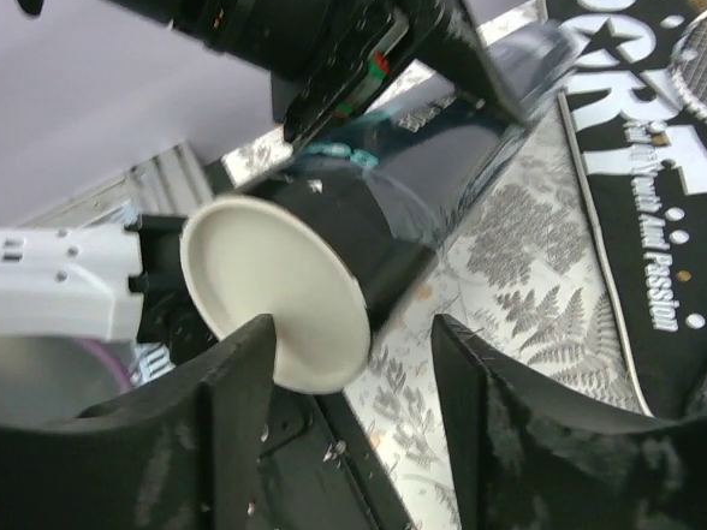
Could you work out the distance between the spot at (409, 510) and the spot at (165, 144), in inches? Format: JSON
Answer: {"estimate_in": 19.8}
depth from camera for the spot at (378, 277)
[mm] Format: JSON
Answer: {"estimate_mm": 121}
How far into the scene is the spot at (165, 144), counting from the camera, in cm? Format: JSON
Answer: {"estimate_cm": 59.5}
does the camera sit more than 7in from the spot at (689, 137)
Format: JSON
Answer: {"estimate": true}
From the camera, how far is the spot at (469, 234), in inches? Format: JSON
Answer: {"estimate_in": 17.2}
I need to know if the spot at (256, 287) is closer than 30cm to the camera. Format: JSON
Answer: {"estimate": true}
